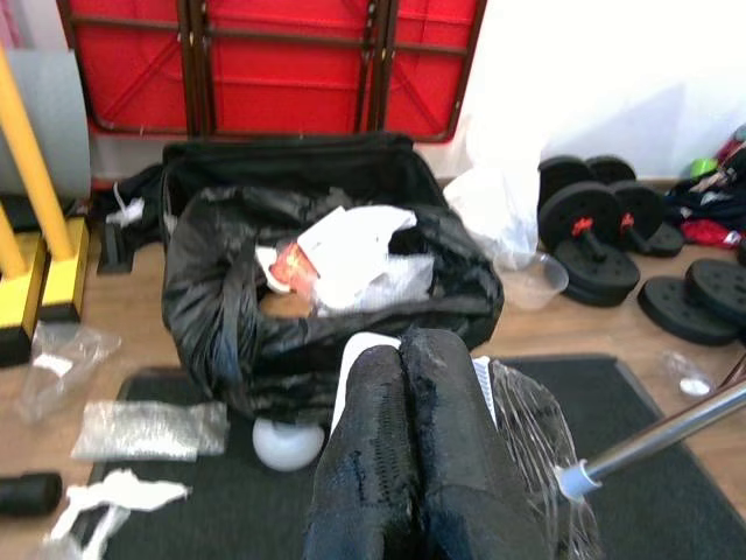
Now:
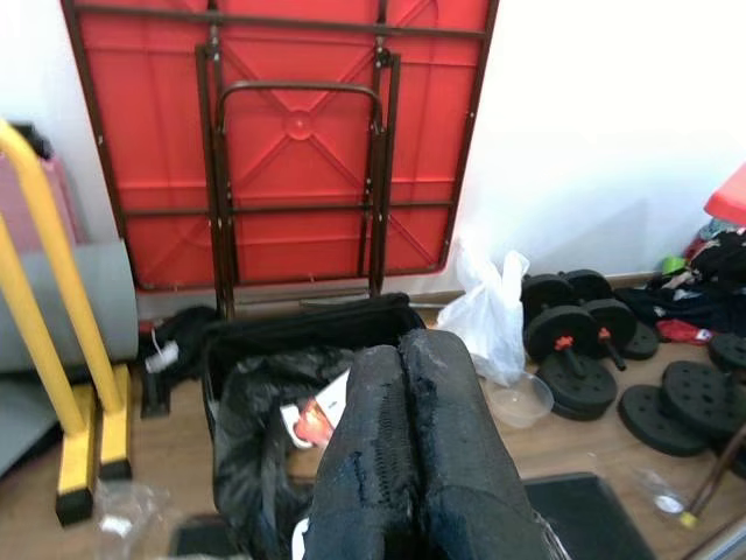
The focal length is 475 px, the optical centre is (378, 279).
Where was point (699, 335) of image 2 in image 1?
[728, 238]
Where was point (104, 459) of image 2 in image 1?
[46, 301]
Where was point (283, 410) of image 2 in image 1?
[258, 250]
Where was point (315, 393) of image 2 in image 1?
[297, 236]
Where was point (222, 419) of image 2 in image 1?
[179, 233]
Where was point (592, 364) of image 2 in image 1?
[613, 250]
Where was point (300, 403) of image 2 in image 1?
[279, 246]
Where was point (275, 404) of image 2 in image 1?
[249, 244]
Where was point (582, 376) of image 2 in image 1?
[601, 257]
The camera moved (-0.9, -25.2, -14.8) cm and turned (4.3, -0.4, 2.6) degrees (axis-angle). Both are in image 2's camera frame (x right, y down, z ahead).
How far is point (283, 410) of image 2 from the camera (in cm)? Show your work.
In image 1: (258, 250)
Lens distortion: small
With the camera's turn undone = (258, 250) rotated by (-4.3, 0.4, -2.6) degrees = (261, 291)
Disparity in y = 291 - 410 = -119 px
Pixels from centre = 291 - 279 = 12 px
Depth = (focal length * move down - pixels from centre * move ahead) / disparity = (475 * (-25.2) - 12 * (-14.8)) / (-119) = (-11970 - (-177.6)) / (-119) = -11792.4 / (-119) = 99.1 cm
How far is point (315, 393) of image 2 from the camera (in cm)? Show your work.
In image 1: (297, 236)
Lens distortion: small
With the camera's turn undone = (297, 236) rotated by (-4.3, 0.4, -2.6) degrees = (300, 275)
Disparity in y = 275 - 393 = -118 px
Pixels from centre = 275 - 279 = -4 px
Depth = (focal length * move down - pixels from centre * move ahead) / disparity = (475 * (-25.2) - (-4) * (-14.8)) / (-118) = (-11970 - 59.2) / (-118) = -12029.2 / (-118) = 101.9 cm
